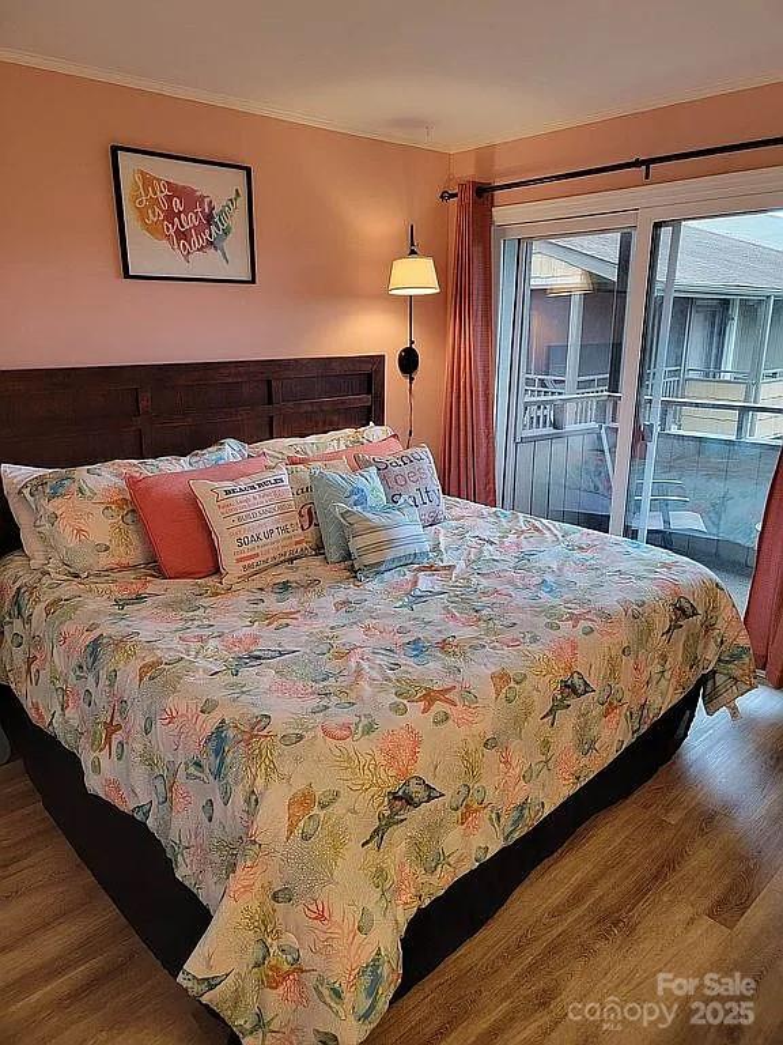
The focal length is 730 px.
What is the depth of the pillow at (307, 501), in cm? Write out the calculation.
Edges: (317, 462), (317, 553)
Physical span ≈ 34.6 cm
Span in the image = 553 - 462 = 91 px
Depth = focal length * physical span / span in the image = 730 * 34.6 / 91 = 277.6 cm
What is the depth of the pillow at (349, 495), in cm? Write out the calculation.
Edges: (344, 471), (344, 562)
Physical span ≈ 34.2 cm
Span in the image = 562 - 471 = 91 px
Depth = focal length * physical span / span in the image = 730 * 34.2 / 91 = 274.4 cm
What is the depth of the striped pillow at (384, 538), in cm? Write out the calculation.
Edges: (346, 544), (423, 524)
Physical span ≈ 28.4 cm
Span in the image = sqrt((423 - 346)^2 + (544 - 524)^2) = 80 px
Depth = focal length * physical span / span in the image = 730 * 28.4 / 80 = 259.1 cm
